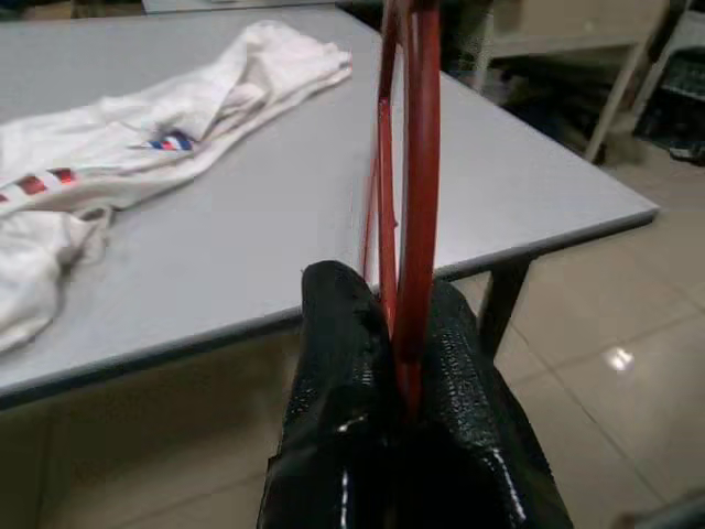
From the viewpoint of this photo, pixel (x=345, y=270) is 8.5 cm away.
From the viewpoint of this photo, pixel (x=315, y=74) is 50.7 cm away.
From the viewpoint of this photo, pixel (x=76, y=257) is 27.2 cm away.
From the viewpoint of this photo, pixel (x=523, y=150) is 41.5 cm away.
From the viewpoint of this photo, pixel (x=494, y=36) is 99.6 cm away.
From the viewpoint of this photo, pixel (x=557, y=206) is 34.6 cm away.
